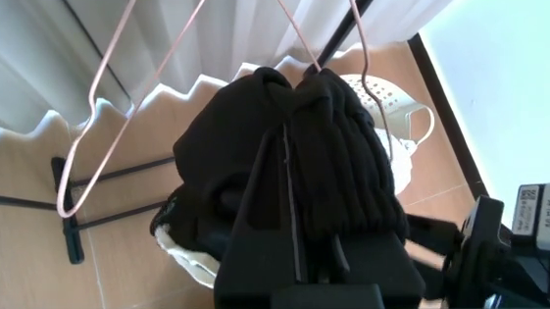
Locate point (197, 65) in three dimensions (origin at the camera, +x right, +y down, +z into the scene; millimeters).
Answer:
(-312, -359, 1277)

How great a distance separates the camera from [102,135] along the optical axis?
50.80 inches

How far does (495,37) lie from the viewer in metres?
1.252

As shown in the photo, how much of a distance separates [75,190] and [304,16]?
1087 mm

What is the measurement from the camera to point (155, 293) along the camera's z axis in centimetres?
119.5

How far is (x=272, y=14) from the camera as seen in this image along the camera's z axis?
1.084 metres

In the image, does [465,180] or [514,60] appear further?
[465,180]

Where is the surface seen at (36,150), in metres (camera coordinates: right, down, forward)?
(-0.924, -0.015, 1.227)

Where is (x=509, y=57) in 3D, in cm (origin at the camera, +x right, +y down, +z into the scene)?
(90.9, -37.7, 122.4)

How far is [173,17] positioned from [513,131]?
1.361 m

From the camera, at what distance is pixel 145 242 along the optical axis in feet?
4.040

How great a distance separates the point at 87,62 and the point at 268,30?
61.2 centimetres

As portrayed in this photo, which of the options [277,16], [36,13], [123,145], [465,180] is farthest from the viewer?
[465,180]

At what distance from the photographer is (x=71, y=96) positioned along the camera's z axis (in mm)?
1119

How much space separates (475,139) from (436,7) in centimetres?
62.9

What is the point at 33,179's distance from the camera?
1.201 m

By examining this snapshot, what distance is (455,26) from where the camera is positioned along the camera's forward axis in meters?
1.410

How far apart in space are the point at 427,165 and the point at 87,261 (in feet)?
5.001

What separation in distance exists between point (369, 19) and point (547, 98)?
71.7 cm

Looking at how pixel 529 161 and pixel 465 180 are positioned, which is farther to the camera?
pixel 465 180

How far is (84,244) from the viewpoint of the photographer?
1.189 m

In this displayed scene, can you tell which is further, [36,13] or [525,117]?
[525,117]

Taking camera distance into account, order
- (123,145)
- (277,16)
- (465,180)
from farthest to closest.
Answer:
(465,180) > (123,145) > (277,16)
